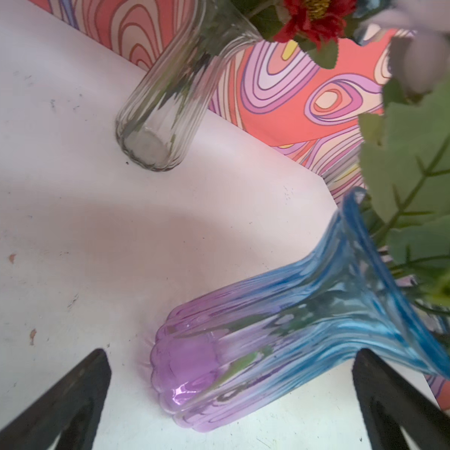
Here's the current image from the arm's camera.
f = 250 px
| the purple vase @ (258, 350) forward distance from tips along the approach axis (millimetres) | 52 |
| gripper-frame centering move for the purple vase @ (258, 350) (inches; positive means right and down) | [+0.7, +2.4] |
